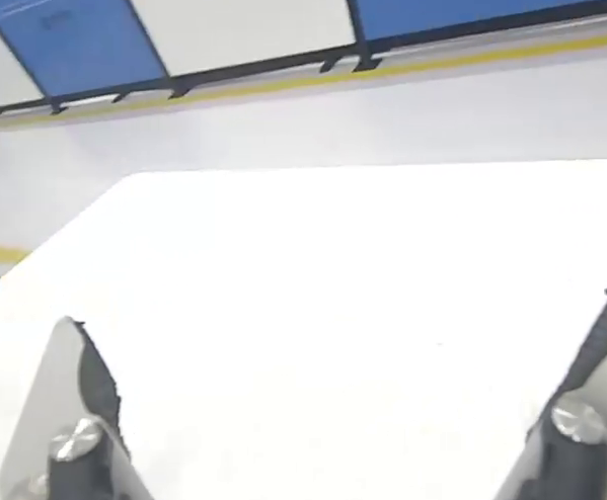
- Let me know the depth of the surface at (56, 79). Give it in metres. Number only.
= 3.57
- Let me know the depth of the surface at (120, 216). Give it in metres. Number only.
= 0.63
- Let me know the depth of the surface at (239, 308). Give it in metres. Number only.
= 0.40
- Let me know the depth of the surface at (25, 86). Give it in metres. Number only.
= 3.74
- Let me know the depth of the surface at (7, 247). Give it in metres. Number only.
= 2.22
